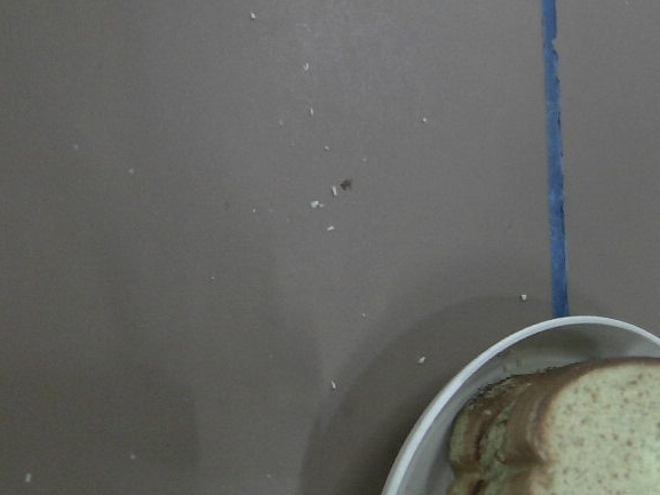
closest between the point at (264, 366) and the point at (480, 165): The point at (264, 366)
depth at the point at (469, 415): 20 centimetres
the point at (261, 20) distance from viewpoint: 21 centimetres
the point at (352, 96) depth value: 22 centimetres
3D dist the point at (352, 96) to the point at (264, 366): 12 centimetres
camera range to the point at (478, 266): 23 centimetres
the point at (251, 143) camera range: 20 centimetres
